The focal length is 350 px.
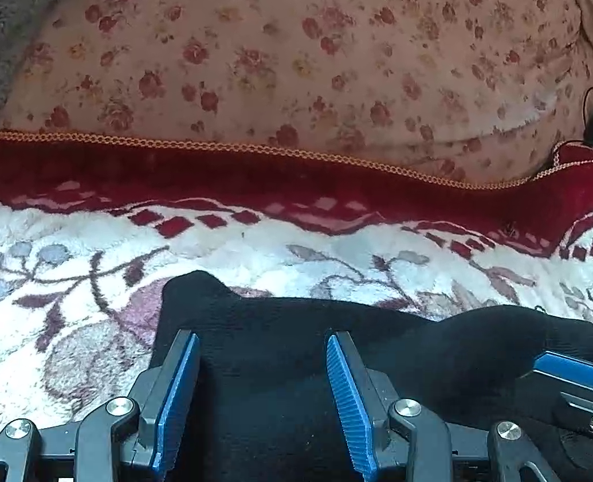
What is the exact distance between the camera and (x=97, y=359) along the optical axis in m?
0.161

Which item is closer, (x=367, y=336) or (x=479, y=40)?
(x=367, y=336)

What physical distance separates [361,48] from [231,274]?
0.318 meters

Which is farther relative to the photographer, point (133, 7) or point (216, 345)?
point (133, 7)

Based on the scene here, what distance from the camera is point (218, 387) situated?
0.125m

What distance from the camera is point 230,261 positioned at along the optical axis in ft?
0.819

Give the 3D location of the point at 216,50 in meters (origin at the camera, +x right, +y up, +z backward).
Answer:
(-0.082, 0.208, -0.338)

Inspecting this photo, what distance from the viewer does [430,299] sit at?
24.3cm

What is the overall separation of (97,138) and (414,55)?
0.397m

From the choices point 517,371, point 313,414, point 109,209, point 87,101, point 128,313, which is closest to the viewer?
point 313,414

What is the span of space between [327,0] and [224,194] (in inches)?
10.60

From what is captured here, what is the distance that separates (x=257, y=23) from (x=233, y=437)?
0.390m

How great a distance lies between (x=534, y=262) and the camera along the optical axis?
0.354 meters

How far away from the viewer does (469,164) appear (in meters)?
0.441

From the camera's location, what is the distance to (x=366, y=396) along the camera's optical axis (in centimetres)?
8.7

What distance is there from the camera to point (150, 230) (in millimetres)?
263

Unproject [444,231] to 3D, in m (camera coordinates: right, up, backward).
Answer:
(0.161, 0.012, -0.360)

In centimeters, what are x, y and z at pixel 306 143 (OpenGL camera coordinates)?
(1.3, 10.9, -38.5)

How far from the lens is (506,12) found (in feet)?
1.337

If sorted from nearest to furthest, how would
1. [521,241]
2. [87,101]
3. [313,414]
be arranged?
[313,414] < [87,101] < [521,241]

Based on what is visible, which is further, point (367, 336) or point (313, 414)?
point (367, 336)

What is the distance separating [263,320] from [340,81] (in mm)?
320

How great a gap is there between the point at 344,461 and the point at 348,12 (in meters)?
0.444
